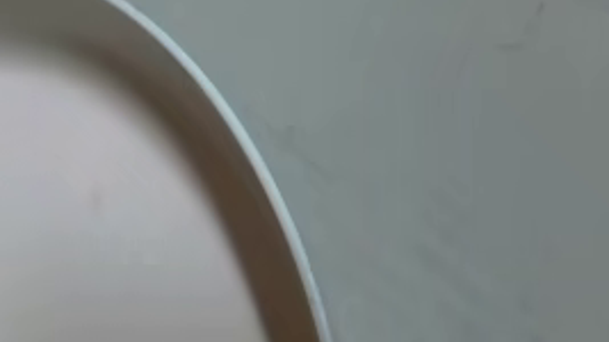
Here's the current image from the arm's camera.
At what distance from the camera does point x=252, y=92 appear, in cm? Tell me briefly.
=> It's about 53.1 cm away.
Compare the depth of point x=471, y=21 and point x=10, y=158. Which is farther? Tell me briefly.
=> Point x=471, y=21 is deeper.
From the camera, how far is point x=509, y=19, in cm? Tell me briefly.
=> Close to 47.4 cm.
Not the pixel distance, the real one: how far is point x=10, y=158 from point x=471, y=21, in cm? Tell me briefly.
=> Somewhere around 38.5 cm.
Estimate the distance that separates point x=525, y=1 and point x=477, y=229. Answer in cm. Tell me briefly.
=> About 15.6 cm.
How far is point x=477, y=229 from me, looking through this camera, in cm? Tell me briefly.
=> Close to 51.2 cm.
